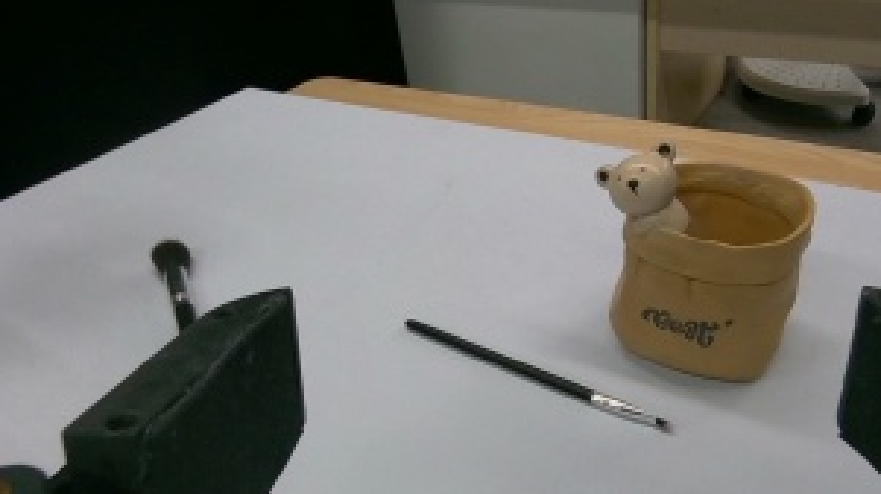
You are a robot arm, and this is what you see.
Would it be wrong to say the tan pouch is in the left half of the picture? yes
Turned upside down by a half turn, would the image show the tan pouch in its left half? yes
